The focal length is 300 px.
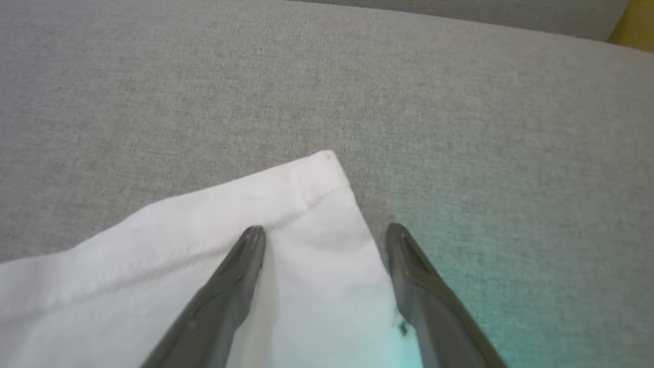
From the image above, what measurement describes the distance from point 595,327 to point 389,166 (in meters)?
0.080

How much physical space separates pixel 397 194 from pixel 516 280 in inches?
1.77

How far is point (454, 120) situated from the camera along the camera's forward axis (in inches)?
4.85

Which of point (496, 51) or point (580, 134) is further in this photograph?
point (496, 51)

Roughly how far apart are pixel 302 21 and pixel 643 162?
0.158 m

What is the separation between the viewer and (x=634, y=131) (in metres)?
0.125

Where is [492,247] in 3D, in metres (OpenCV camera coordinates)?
(0.053, 0.021, 0.096)

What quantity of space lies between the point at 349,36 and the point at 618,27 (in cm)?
28.6

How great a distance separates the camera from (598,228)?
0.331 feet

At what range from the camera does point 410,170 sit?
10.9cm

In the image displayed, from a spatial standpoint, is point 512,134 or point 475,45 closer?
point 512,134

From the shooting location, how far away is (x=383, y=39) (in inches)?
5.78

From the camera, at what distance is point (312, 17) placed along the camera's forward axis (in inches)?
6.09

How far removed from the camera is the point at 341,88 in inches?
5.01

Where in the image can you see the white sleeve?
(173, 271)

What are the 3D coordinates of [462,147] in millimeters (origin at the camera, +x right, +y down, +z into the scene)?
(52, -14, 117)

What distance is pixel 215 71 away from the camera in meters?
0.129

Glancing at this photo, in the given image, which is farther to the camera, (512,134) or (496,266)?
(512,134)
